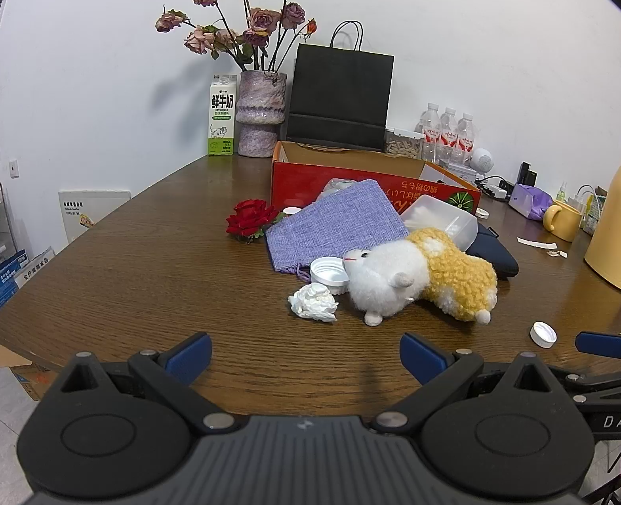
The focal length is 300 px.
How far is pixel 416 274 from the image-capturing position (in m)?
0.222

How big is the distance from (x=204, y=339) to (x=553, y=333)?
303 mm

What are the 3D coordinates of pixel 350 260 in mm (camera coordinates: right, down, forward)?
(32, 6, 236)

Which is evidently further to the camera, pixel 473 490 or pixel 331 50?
pixel 331 50

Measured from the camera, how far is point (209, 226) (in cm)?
35.5

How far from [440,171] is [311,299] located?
0.458 metres

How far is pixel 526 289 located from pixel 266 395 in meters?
0.332

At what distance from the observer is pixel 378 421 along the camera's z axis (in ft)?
0.192

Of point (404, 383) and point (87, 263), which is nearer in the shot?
point (404, 383)

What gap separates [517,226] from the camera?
531 millimetres

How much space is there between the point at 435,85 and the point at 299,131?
1.481ft

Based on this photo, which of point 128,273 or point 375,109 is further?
point 375,109

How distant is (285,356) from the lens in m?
0.191

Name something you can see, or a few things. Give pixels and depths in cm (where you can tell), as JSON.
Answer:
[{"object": "crumpled tissue", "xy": [313, 303], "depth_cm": 22.0}, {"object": "yellow jug", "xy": [609, 229]}, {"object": "red cardboard box", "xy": [302, 182], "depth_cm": 39.1}, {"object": "white jar lid", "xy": [330, 271], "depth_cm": 26.1}, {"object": "small white bottle cap", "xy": [543, 333], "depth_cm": 21.0}, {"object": "black paper bag", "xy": [339, 102], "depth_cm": 69.0}]

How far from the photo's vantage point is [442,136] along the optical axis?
0.767 m

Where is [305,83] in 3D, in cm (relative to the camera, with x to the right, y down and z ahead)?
(-1.1, -43.2, 67.1)

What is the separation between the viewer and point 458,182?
0.475 meters

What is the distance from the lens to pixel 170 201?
1.386ft
